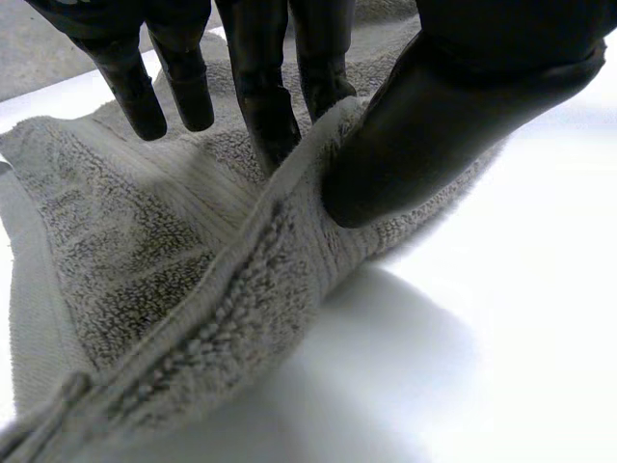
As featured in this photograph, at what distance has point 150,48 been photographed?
0.666m

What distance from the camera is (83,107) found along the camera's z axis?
515mm

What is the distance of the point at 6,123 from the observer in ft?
1.583

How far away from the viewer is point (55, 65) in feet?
1.918

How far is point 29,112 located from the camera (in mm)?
509

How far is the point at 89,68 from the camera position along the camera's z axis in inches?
24.23
